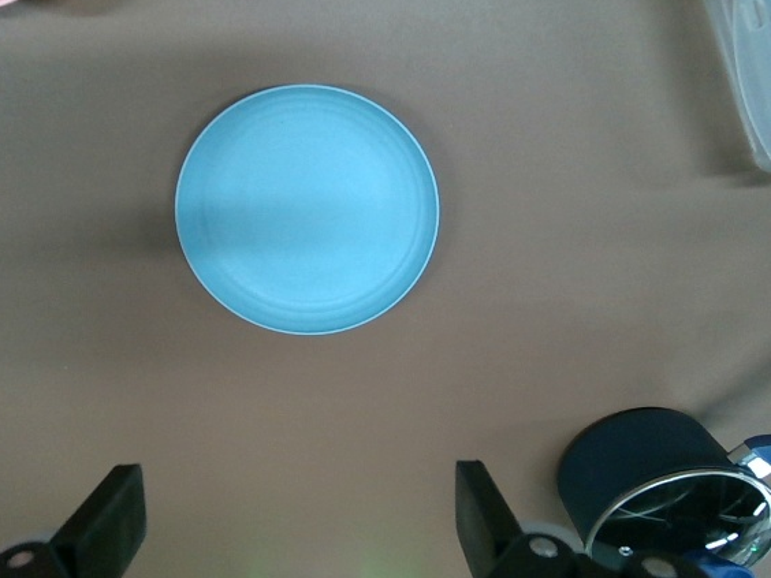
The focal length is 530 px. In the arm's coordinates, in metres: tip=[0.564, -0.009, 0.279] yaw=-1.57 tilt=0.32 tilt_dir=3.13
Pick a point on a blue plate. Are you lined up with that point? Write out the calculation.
Blue plate: pixel (308, 205)
Spot straight below the gripper: (320, 204)
Error right in the image: about -0.010 m
Error up in the image: about -0.001 m
Image right, in the arm's axes = (cos(yaw), sin(yaw)) = (cos(-1.57), sin(-1.57)) = (0.001, -1.000)
Image up, in the arm's axes = (-sin(yaw), cos(yaw)) = (1.000, 0.001)
Move = error right * image right + error up * image up = -0.010 * (0.001, -1.000) + (-0.001) * (1.000, 0.001) = (-0.001, 0.010) m
New position = tip + move = (0.564, -0.009) + (-0.001, 0.010) = (0.563, 0.001) m
Distance to move = sqrt((-0.001)^2 + 0.010^2) = 0.010 m
Lined up (within 0.02 m)? 0.010 < 0.02, so yes
